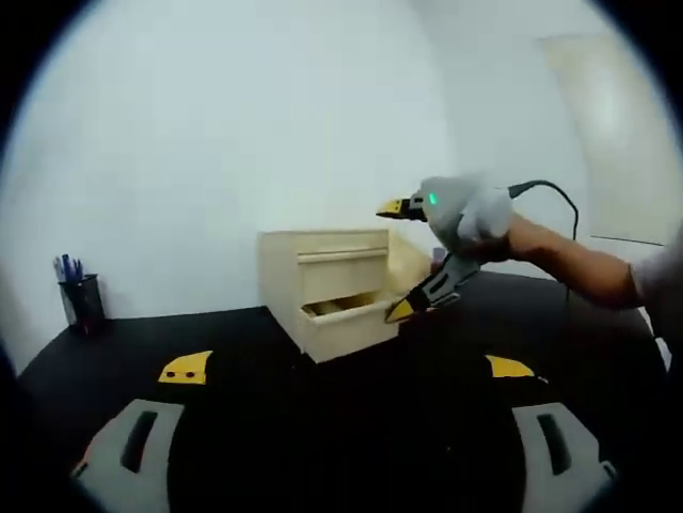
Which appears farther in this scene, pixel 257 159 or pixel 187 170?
pixel 257 159

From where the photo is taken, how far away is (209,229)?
365mm

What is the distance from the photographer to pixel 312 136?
0.449m

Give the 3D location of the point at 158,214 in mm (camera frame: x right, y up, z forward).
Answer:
(-346, 79, 306)

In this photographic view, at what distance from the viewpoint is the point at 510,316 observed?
315 millimetres

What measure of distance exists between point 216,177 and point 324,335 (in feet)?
1.138

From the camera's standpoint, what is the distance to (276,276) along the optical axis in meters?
0.315

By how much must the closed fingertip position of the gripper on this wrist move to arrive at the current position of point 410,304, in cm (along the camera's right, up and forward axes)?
(7.5, -0.3, 11.9)

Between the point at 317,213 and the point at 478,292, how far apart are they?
428mm

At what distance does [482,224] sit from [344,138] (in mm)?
453

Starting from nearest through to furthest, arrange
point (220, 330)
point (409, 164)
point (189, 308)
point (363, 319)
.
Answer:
point (363, 319), point (220, 330), point (189, 308), point (409, 164)

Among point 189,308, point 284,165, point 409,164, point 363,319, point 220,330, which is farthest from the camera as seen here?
point 409,164

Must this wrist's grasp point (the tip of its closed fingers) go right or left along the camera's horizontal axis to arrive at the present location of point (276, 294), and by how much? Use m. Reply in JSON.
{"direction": "left", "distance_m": 0.102}

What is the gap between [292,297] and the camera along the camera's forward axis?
10.47 inches

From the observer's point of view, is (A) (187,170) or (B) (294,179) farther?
(B) (294,179)

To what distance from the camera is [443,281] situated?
8.64 inches

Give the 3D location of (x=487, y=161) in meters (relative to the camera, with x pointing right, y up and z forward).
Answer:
(0.497, 0.333, 0.631)

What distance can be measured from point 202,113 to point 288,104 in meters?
0.193

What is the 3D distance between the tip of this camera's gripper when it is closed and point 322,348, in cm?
12.3

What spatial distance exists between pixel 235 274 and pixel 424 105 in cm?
78.4

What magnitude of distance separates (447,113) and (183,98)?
0.886 m

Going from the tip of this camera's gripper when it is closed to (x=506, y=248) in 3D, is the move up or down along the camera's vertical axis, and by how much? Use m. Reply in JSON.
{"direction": "up", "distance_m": 0.059}

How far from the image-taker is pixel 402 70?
1.872 feet

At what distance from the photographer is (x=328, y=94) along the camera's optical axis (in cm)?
45.3

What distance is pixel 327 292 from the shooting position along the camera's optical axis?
270 millimetres

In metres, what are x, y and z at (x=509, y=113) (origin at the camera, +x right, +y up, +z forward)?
(0.562, 0.490, 0.502)
